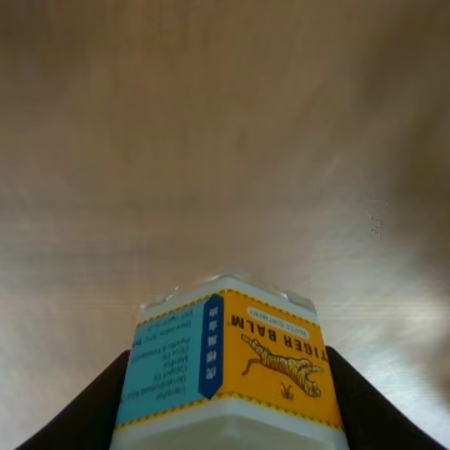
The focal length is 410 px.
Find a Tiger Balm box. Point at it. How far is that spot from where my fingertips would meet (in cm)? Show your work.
Where the fingertips would meet: pixel (228, 369), depth ≈ 9.5 cm
Tiger Balm box: pixel (229, 383), depth ≈ 6.3 cm
Ahead = object depth − fingertip depth = 6.3 − 9.5 = -3.2 cm
Right of the fingertips ≈ 0.0 cm
Down from the fingertips ≈ -0.9 cm
Straight-line distance = √(ahead² + right² + down²) = √((-3.2)² + 0.0² + (-0.9)²) = 3.3 cm
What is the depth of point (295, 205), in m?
0.179
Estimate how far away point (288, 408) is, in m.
0.066
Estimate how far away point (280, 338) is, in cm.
7.8
